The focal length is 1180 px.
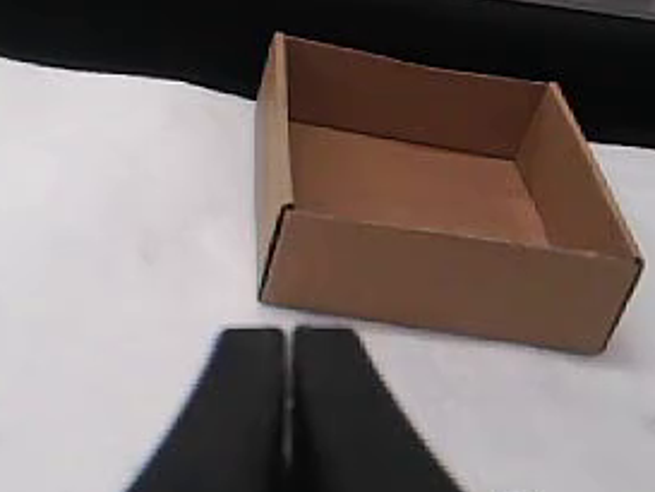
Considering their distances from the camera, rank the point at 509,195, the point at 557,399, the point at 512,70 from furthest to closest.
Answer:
the point at 512,70 → the point at 509,195 → the point at 557,399

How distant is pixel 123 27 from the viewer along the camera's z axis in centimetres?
65.2

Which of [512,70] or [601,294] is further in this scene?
[512,70]

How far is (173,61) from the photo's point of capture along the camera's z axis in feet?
2.199

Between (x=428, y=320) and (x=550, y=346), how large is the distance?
0.055 m

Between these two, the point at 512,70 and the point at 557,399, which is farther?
the point at 512,70

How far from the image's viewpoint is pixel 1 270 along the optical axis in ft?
1.537

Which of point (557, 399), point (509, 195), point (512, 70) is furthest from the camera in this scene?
point (512, 70)

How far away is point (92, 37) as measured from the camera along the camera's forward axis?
2.143ft

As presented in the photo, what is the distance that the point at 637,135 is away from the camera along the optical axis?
2.435 ft

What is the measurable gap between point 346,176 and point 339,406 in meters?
0.483

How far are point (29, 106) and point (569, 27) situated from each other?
1.066 feet

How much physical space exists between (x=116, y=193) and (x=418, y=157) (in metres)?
0.167

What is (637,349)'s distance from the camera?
531 millimetres

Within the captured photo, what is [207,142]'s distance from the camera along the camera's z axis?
572 millimetres

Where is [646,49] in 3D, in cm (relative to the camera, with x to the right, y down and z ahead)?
(19.3, -11.9, 71.8)

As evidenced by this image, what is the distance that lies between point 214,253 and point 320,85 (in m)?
0.131

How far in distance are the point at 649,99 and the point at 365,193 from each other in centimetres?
25.6

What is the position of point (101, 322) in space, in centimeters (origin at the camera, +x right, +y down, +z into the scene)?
(-8.7, 2.9, 45.9)

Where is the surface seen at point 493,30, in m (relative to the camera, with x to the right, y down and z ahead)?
(0.098, -0.127, 0.692)

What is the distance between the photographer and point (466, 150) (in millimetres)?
624

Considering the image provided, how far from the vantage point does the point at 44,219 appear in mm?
498
